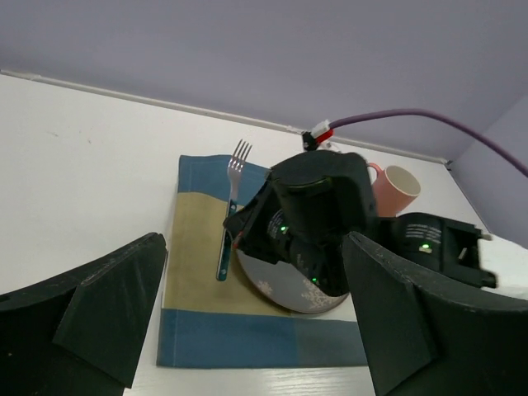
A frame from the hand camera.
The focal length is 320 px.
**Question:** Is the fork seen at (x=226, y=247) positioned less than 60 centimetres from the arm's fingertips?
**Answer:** Yes.

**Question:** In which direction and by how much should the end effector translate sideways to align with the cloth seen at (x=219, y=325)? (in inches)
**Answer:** Close to 2.2 inches left.

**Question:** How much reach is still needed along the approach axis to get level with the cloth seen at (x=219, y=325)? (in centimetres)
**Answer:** Around 5.8 centimetres forward.

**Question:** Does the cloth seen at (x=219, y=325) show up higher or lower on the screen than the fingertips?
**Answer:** In the image, the cloth seen at (x=219, y=325) appears lower than the fingertips.

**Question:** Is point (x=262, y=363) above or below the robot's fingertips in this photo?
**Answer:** Point (x=262, y=363) appears below the robot's fingertips in the photo.

